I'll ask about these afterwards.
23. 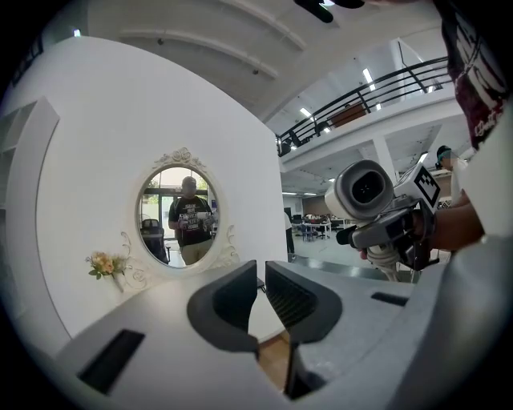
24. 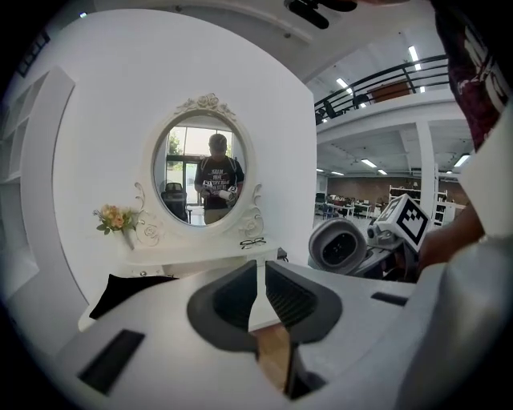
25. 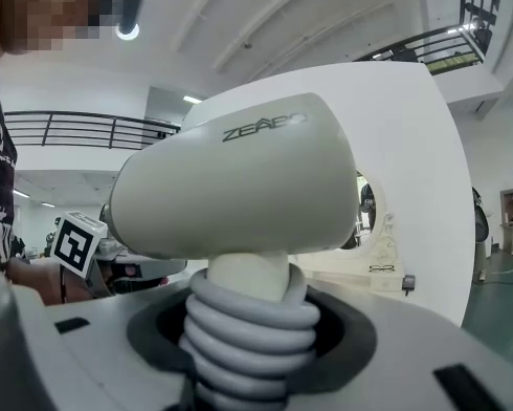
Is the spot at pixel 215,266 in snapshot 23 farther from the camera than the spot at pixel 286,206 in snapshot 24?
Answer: Nope.
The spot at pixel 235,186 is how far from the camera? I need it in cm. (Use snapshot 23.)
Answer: Approximately 77.3 centimetres.
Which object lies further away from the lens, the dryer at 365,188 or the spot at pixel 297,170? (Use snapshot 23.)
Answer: The spot at pixel 297,170.
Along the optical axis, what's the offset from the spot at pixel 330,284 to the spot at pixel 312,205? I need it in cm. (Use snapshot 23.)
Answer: Approximately 552.6 centimetres.
